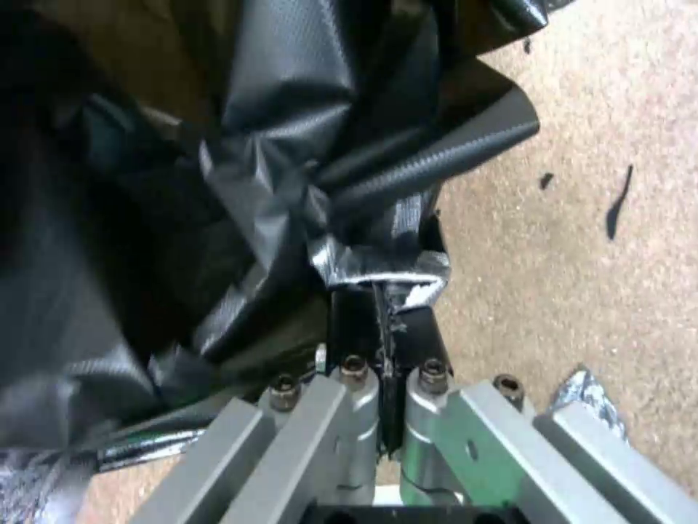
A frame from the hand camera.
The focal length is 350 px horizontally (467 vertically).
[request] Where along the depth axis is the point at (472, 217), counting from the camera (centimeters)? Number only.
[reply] 32.5
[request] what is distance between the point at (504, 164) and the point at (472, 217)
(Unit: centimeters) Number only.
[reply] 4.7
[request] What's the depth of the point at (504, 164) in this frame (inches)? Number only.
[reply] 12.8
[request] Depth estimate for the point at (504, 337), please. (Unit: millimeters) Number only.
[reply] 298
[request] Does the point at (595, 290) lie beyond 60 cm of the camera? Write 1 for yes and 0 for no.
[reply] 0
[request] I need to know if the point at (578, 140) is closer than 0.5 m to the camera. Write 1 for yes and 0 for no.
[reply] 1
